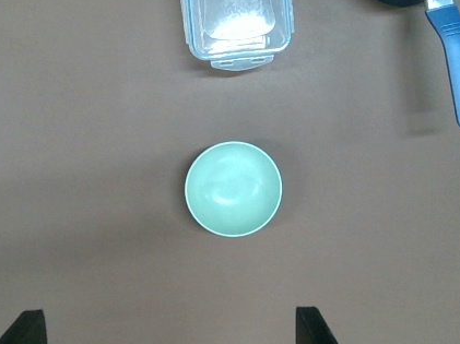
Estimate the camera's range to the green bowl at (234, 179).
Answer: About 62.2 cm from the camera.
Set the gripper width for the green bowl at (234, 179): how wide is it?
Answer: About 13.7 cm.
